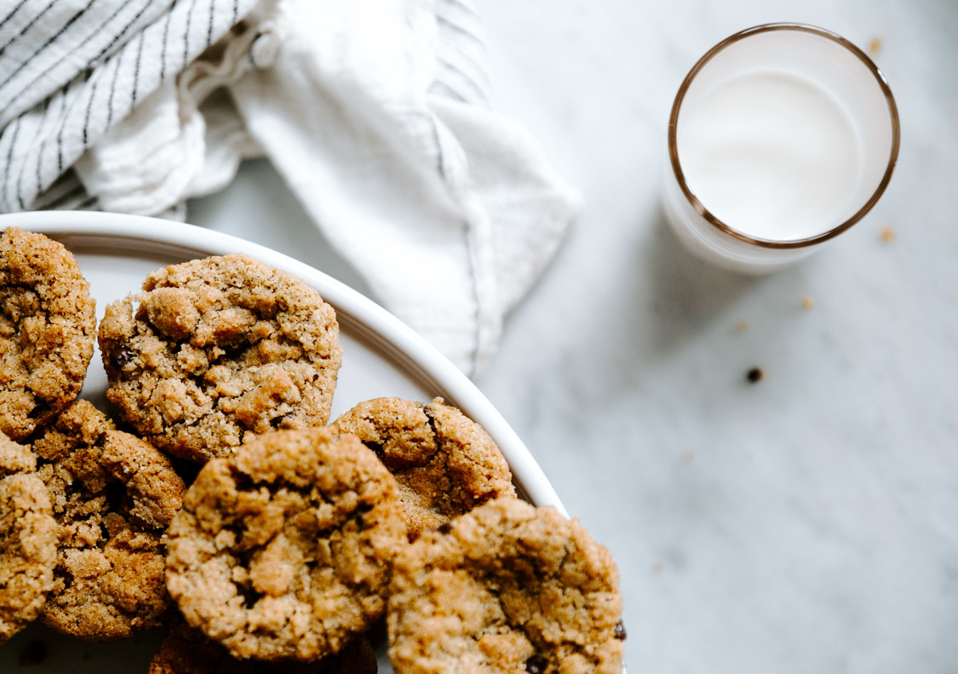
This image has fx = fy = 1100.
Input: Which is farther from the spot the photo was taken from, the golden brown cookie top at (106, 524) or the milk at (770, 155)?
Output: the milk
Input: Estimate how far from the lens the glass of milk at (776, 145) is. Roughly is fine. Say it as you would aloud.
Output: three hundred eighty-nine millimetres
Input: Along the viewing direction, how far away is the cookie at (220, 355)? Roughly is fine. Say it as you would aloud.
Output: three hundred twenty-two millimetres
